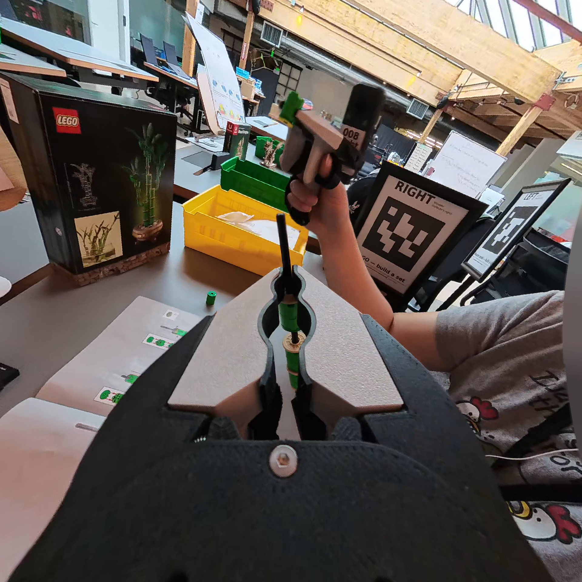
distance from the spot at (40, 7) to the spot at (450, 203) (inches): 247
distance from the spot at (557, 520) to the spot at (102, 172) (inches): 26
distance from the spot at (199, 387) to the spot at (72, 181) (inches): 15
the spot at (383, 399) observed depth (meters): 0.07
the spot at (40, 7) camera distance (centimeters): 351
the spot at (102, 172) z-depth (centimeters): 34
